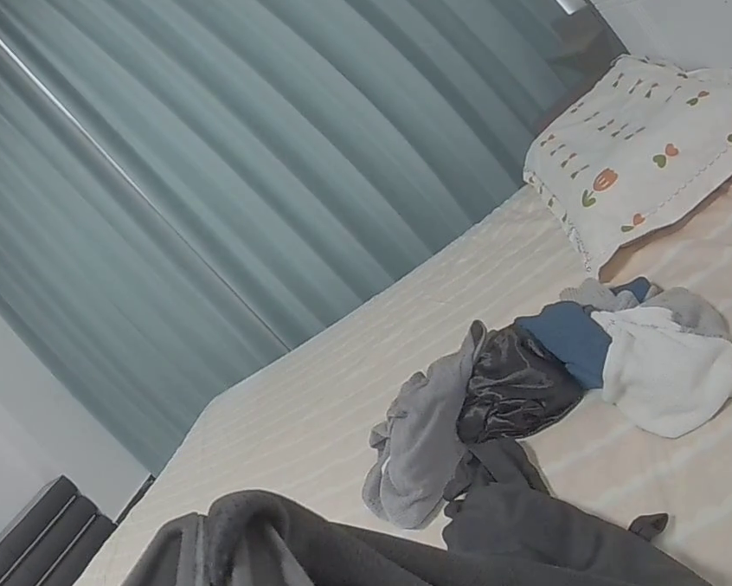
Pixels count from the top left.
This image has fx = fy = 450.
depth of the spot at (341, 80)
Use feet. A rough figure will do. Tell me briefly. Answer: Looks like 5 ft.
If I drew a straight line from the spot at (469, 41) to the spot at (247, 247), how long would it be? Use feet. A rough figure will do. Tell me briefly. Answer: roughly 4 ft
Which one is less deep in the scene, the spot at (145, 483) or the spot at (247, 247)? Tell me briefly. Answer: Pretty sure it's the spot at (247, 247).
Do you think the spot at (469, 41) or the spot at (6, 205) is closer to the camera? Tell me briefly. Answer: The spot at (469, 41) is nearer.
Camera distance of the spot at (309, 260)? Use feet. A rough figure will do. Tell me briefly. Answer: Around 6 ft.
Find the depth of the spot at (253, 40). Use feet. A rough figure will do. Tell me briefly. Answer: Roughly 5 ft.
